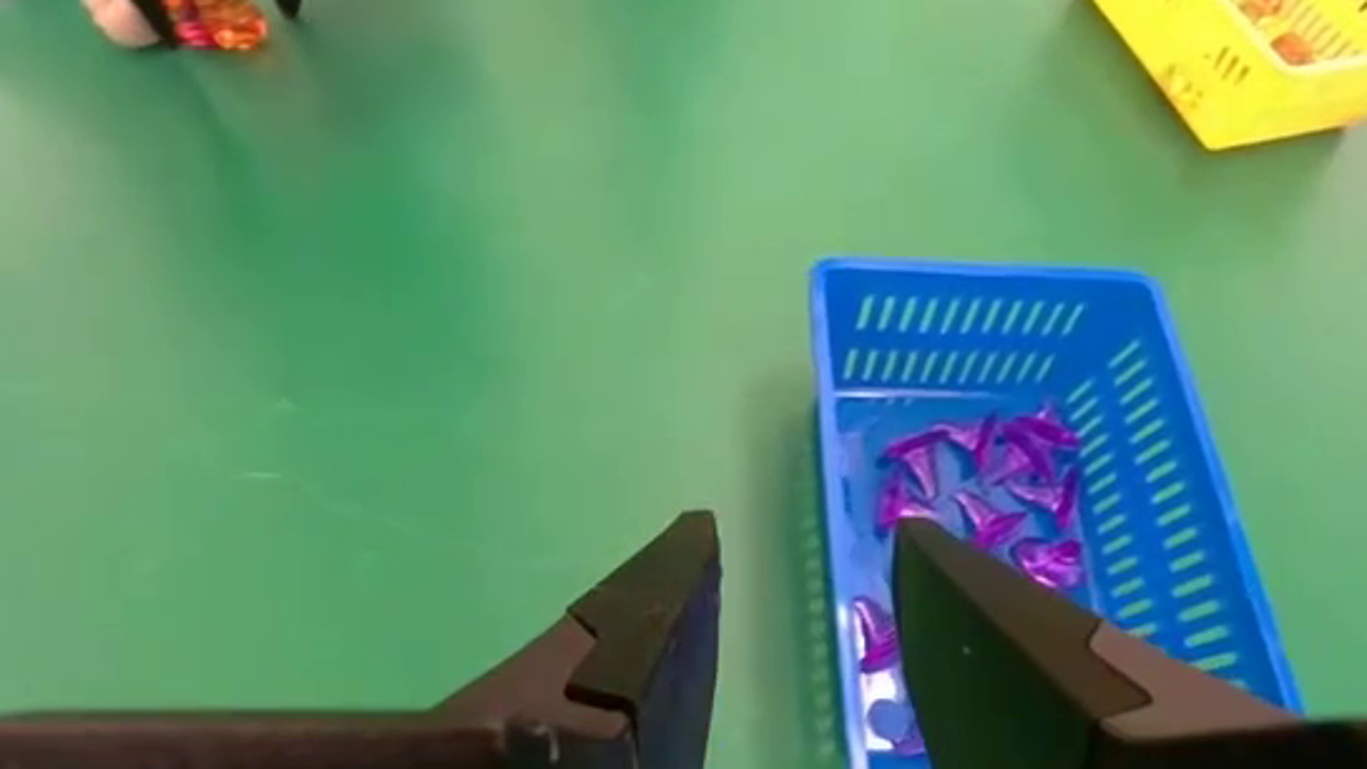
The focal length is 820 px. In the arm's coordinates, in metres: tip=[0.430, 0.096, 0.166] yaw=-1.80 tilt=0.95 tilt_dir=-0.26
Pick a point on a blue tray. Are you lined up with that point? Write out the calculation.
Blue tray: at (1041, 546)
Where the gripper would land if lowered straight down: (749, 763)
Error right in the image ≈ 0.097 m
Error up in the image ≈ 0.066 m
Image right, in the arm's axes = (cos(yaw), sin(yaw)) = (cos(-1.80), sin(-1.80)) = (-0.227, -0.974)
Image up, in the arm's axes = (-sin(yaw), cos(yaw)) = (0.974, -0.227)
Move = error right * image right + error up * image up = 0.097 * (-0.227, -0.974) + 0.066 * (0.974, -0.227) = (0.042, -0.109) m
Goal = tip + move = (0.430, 0.096) + (0.042, -0.109) = (0.472, -0.013) m
Length of the move = sqrt(0.042^2 + (-0.109)^2) = 0.117 m
Lined up (within 0.02 m)? 0.117 >= 0.02, so no
